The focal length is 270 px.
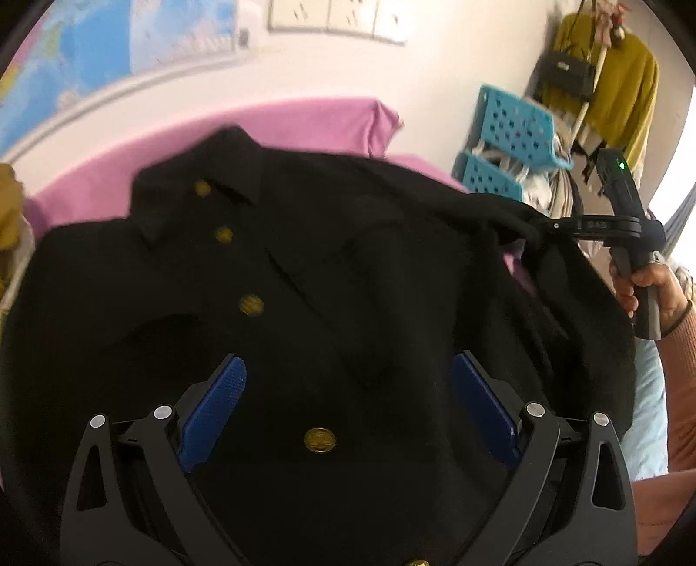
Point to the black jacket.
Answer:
(348,270)

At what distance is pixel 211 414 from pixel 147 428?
0.026 metres

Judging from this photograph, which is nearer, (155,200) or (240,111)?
(155,200)

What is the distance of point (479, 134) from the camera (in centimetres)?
63.6

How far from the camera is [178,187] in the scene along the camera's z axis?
196 mm

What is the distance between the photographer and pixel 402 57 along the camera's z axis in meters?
0.332

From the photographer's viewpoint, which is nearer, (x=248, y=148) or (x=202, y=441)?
(x=202, y=441)

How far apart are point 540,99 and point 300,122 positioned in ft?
2.828

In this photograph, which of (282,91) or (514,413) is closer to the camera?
(514,413)

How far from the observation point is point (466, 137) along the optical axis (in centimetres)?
61.0

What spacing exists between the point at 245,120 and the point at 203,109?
59 millimetres

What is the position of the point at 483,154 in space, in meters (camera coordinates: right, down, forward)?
(0.389, -0.369, 0.643)

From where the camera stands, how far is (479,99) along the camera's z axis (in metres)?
0.519

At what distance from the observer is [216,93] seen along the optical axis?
233mm

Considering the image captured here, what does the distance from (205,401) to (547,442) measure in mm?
105

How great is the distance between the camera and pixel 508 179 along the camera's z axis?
0.610 metres

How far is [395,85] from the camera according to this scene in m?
0.375

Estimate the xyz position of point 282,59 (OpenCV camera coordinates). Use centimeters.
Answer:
(-8.4, -28.1, 24.6)

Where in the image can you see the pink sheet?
(304, 117)
